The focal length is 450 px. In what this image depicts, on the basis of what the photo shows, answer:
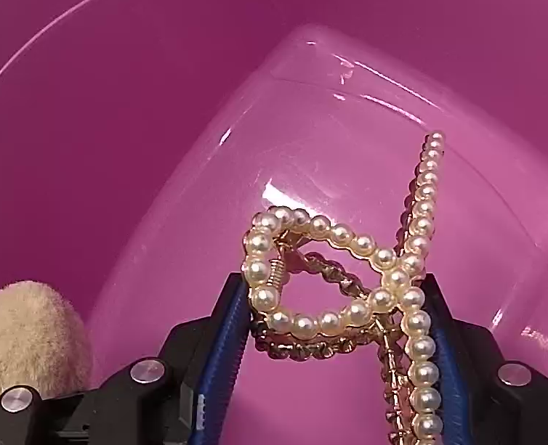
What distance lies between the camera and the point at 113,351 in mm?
273

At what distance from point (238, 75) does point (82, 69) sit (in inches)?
4.13

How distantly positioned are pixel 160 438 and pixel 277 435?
0.629ft

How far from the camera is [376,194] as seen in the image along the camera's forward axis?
0.239m

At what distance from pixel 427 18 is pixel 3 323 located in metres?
0.211

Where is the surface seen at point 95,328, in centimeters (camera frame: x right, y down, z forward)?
(-12.0, 7.1, 27.6)

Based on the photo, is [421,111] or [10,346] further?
[421,111]

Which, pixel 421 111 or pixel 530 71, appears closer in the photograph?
pixel 530 71

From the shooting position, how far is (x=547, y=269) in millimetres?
198

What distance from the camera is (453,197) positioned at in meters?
0.228

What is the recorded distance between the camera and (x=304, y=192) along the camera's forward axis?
9.83 inches

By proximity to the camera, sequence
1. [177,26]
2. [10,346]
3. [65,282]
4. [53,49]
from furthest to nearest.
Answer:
1. [65,282]
2. [177,26]
3. [53,49]
4. [10,346]

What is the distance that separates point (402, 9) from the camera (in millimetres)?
182

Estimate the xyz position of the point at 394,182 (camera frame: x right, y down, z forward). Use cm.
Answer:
(6.5, -2.2, 23.8)

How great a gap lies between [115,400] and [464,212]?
0.205m

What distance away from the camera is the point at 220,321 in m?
0.099

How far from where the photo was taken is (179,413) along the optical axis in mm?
75

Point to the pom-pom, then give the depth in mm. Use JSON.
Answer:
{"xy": [9, 357], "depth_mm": 125}
